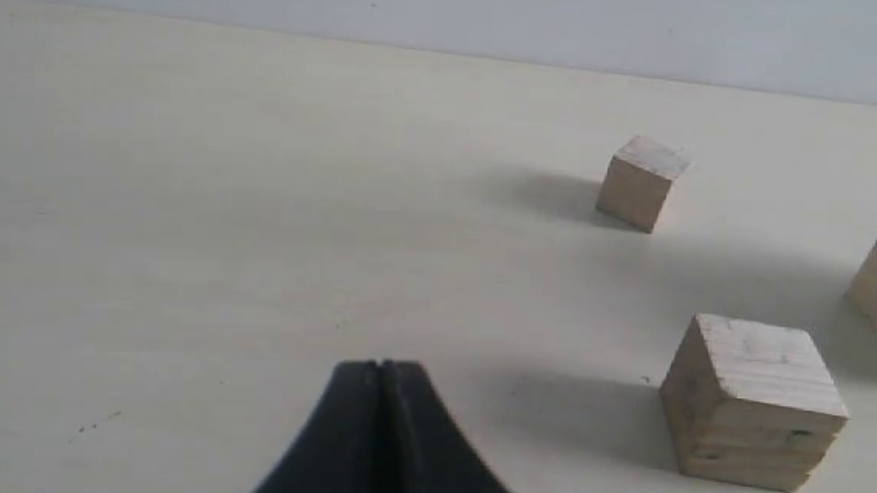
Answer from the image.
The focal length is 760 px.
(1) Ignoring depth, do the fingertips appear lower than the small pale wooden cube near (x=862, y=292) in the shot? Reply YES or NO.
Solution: YES.
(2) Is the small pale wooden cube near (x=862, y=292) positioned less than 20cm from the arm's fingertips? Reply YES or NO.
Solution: NO.
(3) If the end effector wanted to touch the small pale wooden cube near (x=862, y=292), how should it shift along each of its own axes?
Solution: The TCP reaches the small pale wooden cube near (x=862, y=292) after a tool-frame translation of 27.2cm right, 12.2cm down and 29.2cm forward.
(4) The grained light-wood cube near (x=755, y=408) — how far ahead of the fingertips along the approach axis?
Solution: Still 15.6cm.
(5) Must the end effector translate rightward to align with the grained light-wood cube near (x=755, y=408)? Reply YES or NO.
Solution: YES.
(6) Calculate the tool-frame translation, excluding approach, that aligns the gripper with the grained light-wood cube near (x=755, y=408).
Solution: It's 14.6cm right and 10.5cm down in the gripper's frame.
